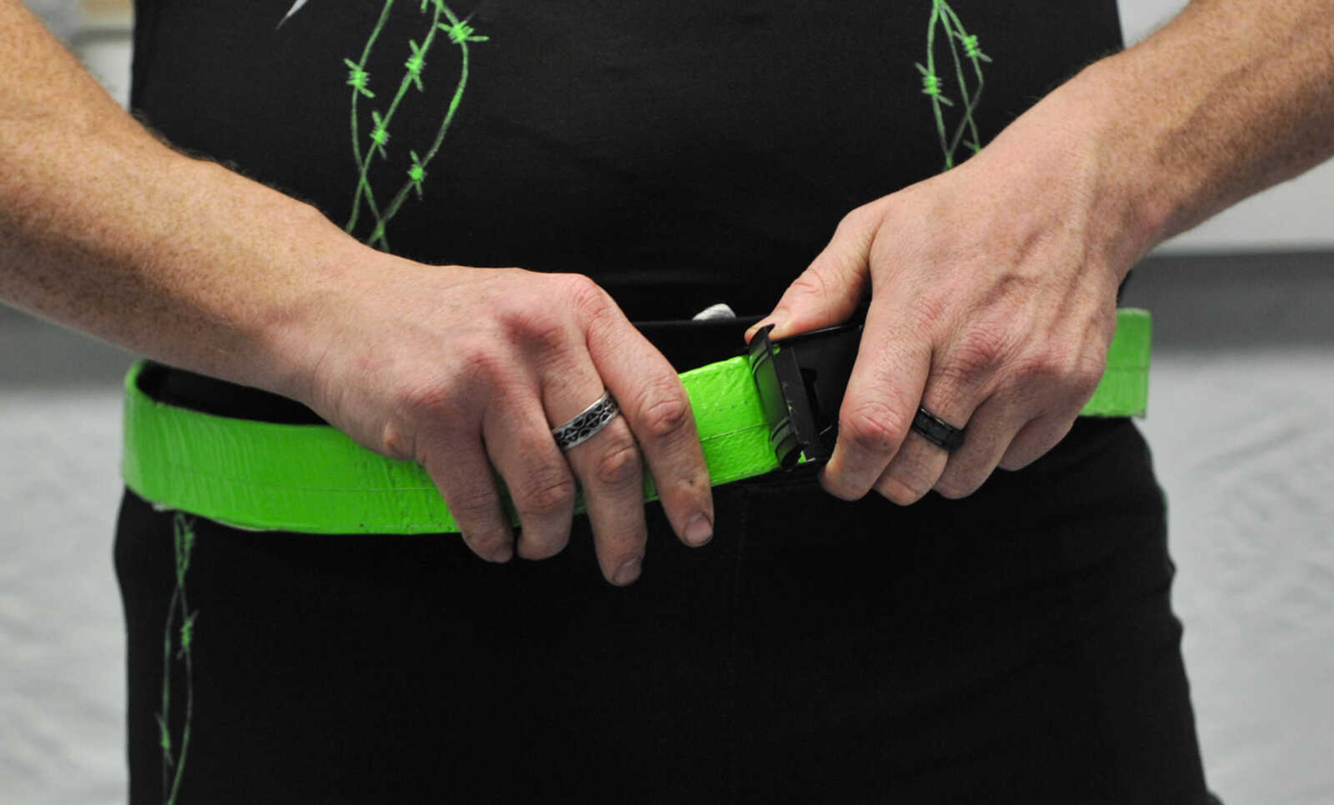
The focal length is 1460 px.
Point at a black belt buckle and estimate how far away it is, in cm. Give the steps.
Pixel: (803, 388)
Opposite edges: (790, 468), (814, 331)
Size in pixels = sqrt((814 - 790)**2 + (468 - 331)**2) = 139 px
True size ~ 4.7 cm
Distance = focal length * true size / size in pixels = 1460 * 4.7 / 139 = 49.4 cm
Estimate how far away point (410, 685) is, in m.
0.548
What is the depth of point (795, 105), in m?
0.544
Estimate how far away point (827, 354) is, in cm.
48.7
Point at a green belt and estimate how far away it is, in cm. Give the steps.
Pixel: (402, 493)
Opposite edges: (130, 485), (1146, 381)
Size in pixels = sqrt((1146 - 130)**2 + (485 - 381)**2) = 1021 px
True size ~ 37.1 cm
Distance = focal length * true size / size in pixels = 1460 * 37.1 / 1021 = 53.1 cm
